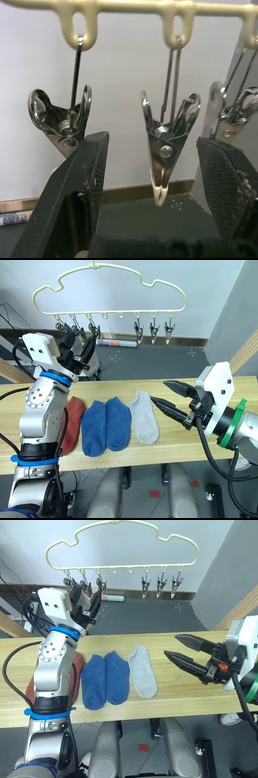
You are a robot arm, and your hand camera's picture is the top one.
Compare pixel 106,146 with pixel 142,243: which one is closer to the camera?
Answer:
pixel 142,243
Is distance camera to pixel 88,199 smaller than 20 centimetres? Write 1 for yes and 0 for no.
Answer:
1
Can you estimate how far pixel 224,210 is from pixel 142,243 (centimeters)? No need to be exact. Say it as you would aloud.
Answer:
four centimetres
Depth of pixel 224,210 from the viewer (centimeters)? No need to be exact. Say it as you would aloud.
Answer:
seven centimetres
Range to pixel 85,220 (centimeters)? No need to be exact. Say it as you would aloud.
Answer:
seven centimetres
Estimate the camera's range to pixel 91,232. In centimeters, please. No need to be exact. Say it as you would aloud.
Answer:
seven centimetres
